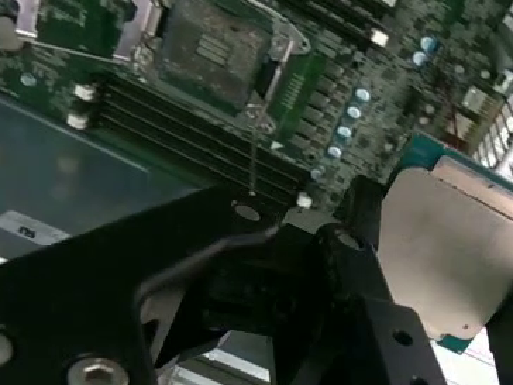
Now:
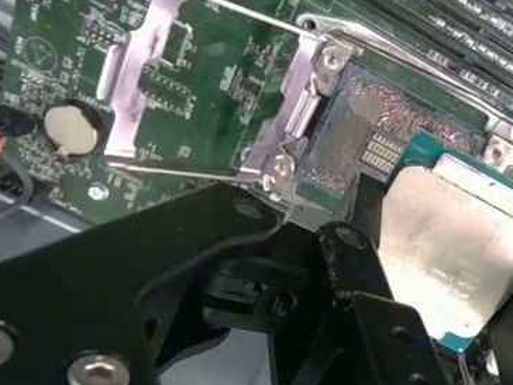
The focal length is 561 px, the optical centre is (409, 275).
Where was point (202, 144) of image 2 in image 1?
[93, 44]
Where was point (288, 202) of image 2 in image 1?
[156, 86]
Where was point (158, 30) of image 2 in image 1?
out of view
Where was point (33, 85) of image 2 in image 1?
out of view
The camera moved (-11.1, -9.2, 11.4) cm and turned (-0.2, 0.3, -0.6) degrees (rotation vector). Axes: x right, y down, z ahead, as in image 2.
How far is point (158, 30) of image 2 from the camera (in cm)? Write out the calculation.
Match in image 1: out of view, so can't triangulate
Depth ≈ 15.7 cm
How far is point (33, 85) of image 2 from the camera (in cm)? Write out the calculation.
Match in image 1: out of view, so can't triangulate
Depth ≈ 21.3 cm
